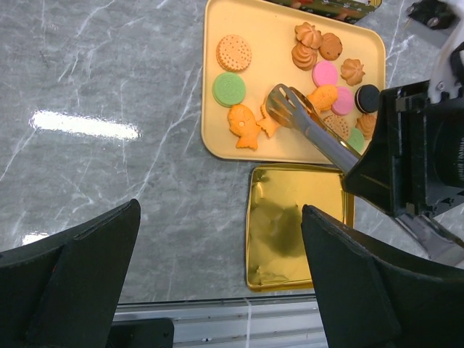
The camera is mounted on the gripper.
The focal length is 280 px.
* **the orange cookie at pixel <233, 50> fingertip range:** 28.7 centimeters
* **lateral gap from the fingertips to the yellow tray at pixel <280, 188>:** 7.5 centimeters right
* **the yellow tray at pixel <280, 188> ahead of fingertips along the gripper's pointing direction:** 16.5 centimeters
